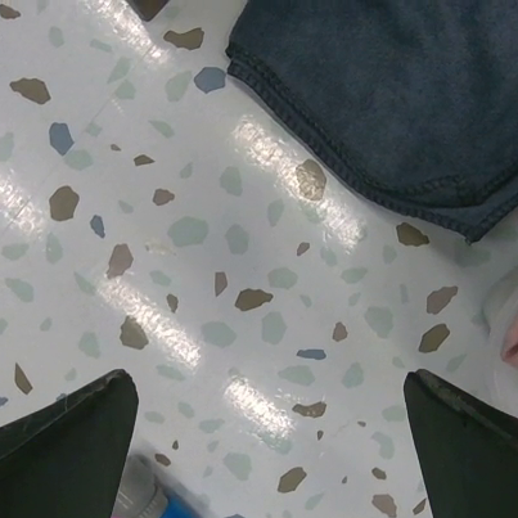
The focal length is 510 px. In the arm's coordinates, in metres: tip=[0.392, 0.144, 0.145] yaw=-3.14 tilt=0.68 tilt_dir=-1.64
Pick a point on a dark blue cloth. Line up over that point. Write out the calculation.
Dark blue cloth: pixel (441, 106)
Spot straight below the gripper: (258, 300)
Offset right in the picture ~ 0.091 m
Offset up in the picture ~ 0.100 m
Picture right, in the arm's axes = (cos(yaw), sin(yaw)) = (cos(-3.14), sin(-3.14)) = (-1.000, -0.002)
Picture up, in the arm's axes = (-sin(yaw), cos(yaw)) = (0.002, -1.000)
Move = offset right * picture right + offset up * picture up = 0.091 * (-1.000, -0.002) + 0.100 * (0.002, -1.000) = (-0.091, -0.100) m
Target = tip + move = (0.392, 0.144) + (-0.091, -0.100) = (0.301, 0.044) m
Length of the move = sqrt((-0.091)**2 + (-0.100)**2) = 0.135 m
Lined up to begin with (within 0.02 m)? 0.135 >= 0.02, so no
